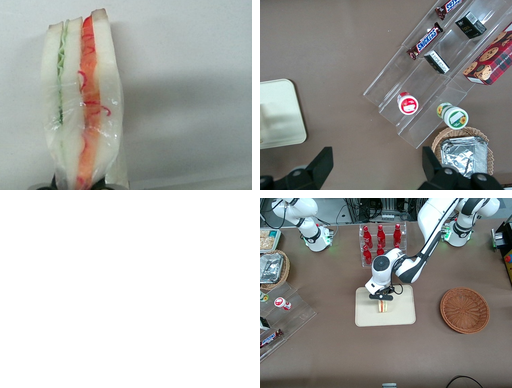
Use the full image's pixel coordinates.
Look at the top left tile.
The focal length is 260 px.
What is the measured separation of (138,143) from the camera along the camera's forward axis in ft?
0.840

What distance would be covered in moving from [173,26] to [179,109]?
76 mm

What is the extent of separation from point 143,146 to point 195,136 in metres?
0.052

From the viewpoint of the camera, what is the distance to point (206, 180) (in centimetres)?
27.2

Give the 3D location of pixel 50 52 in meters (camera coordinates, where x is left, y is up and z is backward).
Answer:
(0.050, 0.028, -0.169)

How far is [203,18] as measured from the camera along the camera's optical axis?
0.788 ft

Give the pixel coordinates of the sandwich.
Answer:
(80,98)

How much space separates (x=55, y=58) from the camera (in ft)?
0.539

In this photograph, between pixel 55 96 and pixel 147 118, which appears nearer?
pixel 55 96

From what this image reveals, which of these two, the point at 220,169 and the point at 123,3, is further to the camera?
the point at 220,169

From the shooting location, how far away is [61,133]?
139 millimetres

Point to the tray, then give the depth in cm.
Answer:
(209, 58), 24.8 cm

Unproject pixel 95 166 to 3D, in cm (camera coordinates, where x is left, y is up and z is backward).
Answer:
(1.5, -3.6, -13.1)

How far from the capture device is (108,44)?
0.168 meters

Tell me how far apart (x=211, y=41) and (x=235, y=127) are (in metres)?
0.087

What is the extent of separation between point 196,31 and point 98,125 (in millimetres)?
148

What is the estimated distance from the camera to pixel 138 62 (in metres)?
0.241

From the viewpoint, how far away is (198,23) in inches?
9.47

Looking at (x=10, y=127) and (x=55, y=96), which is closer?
(x=55, y=96)
